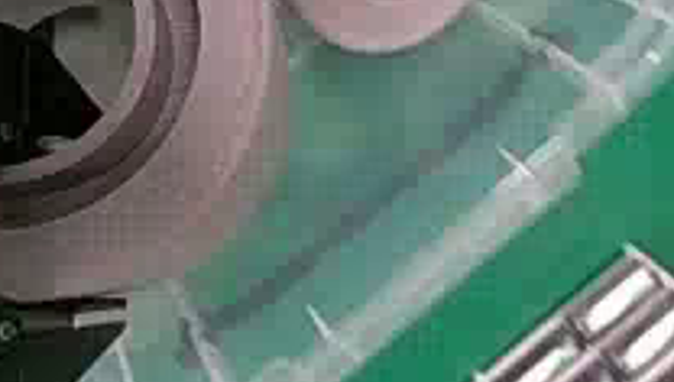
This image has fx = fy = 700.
<question>point (513, 263) vs point (361, 212), which is further away
Return JSON.</question>
<answer>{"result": "point (513, 263)"}</answer>
<question>Can you tell how far point (166, 309) is from the camera in cm? Return JSON.</question>
<answer>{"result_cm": 29.9}</answer>
<question>Which sits in front relative to the camera, point (591, 341) or point (542, 33)? Return JSON.</question>
<answer>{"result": "point (542, 33)"}</answer>
<question>distance from camera to point (568, 101) in cm? Return JSON.</question>
<answer>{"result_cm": 25.7}</answer>
<question>Give me the depth of point (597, 147). Give it in cm. Return JSON.</question>
<answer>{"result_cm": 47.7}</answer>
